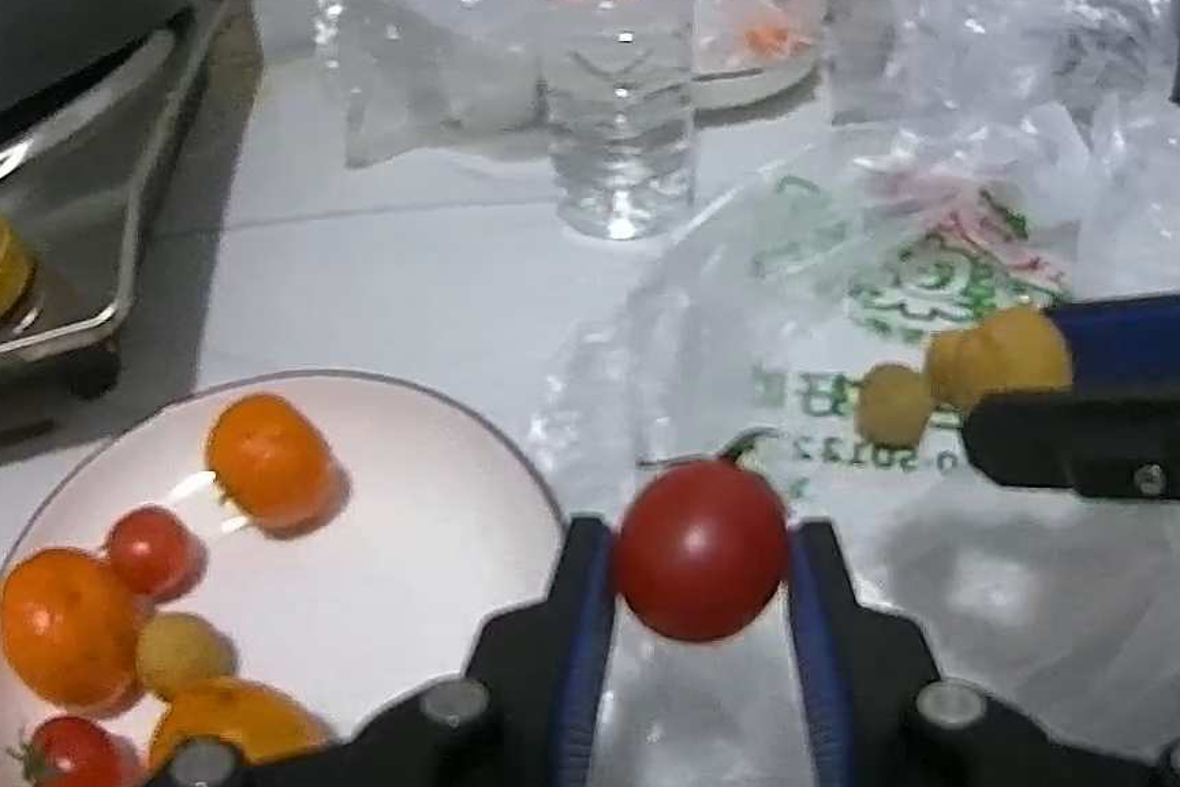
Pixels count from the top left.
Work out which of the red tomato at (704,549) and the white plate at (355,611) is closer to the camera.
The red tomato
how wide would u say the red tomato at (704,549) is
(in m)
0.024 m
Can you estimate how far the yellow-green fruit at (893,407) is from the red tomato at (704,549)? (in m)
0.160 m
